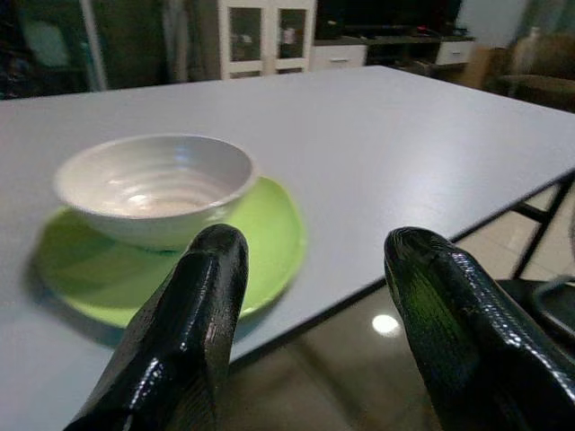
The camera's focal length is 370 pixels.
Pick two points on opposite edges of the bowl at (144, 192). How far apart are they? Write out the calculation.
Real size ≈ 13.7 cm
Edge pixels: (57, 192), (245, 192)
Size in the image = 245 - 57 = 188 px
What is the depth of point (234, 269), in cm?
8.6
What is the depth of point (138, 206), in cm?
32.7
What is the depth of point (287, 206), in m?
0.356
